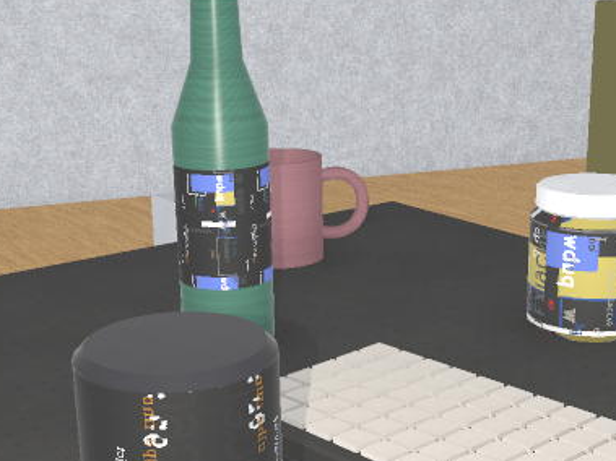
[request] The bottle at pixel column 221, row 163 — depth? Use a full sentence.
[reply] The bottle at pixel column 221, row 163 lies at roughly 0.675 m from the camera.
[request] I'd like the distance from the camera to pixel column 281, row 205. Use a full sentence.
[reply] The camera's distance to pixel column 281, row 205 comes out to 0.867 m.
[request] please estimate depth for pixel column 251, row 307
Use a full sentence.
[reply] Along the camera's viewing axis, pixel column 251, row 307 is 0.703 m out.
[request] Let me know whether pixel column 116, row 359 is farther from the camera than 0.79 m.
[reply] No.
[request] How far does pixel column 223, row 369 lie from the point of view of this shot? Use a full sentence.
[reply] From the lens, pixel column 223, row 369 is about 0.375 m away.
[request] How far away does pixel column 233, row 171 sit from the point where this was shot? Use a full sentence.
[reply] From where the picture was taken, pixel column 233, row 171 is about 0.677 m away.
